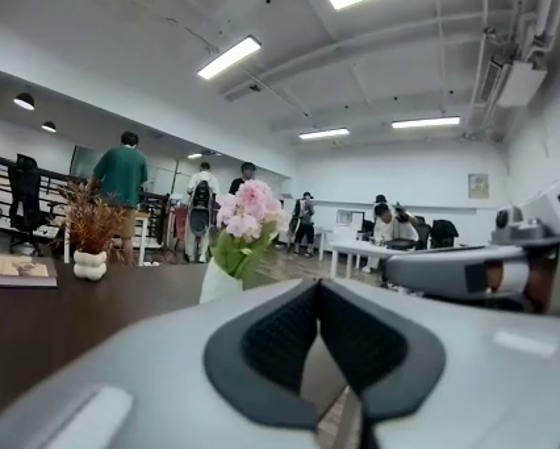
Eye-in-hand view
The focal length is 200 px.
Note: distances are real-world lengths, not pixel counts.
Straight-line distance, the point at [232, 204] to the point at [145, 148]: 6.5 m.
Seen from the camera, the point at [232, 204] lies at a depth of 0.3 m.
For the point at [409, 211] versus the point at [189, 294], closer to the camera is the point at [189, 294].
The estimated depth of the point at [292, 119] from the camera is 4.5 m.
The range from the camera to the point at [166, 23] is 2.0 m.
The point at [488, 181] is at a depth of 2.9 m.
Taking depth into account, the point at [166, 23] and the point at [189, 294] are 3.8 m apart.
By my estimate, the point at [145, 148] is 5.1 m from the camera.
